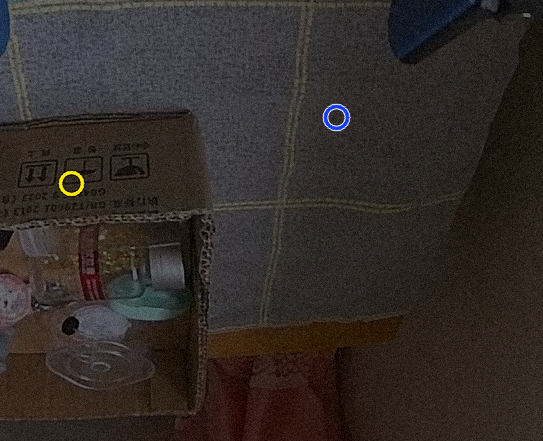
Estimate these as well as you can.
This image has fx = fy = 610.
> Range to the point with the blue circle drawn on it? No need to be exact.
357 mm
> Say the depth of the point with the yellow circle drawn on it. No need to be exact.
292 mm
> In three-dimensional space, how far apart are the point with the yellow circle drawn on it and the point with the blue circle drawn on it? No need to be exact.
157 mm
